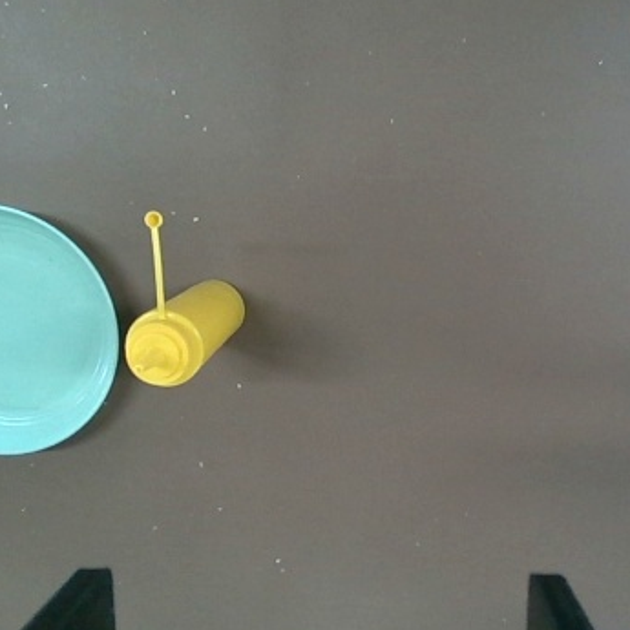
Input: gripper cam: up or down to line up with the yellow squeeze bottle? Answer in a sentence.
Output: Going by the hand-eye camera, the hand must shift toward the yellow squeeze bottle up.
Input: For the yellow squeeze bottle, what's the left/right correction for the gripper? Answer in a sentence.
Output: The left/right gap between the gripper fingers and the yellow squeeze bottle measures 10.3cm to the left.
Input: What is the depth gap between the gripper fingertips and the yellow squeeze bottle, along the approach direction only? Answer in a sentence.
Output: The fingertips would draw level with the yellow squeeze bottle after a forward move of 25.8cm.
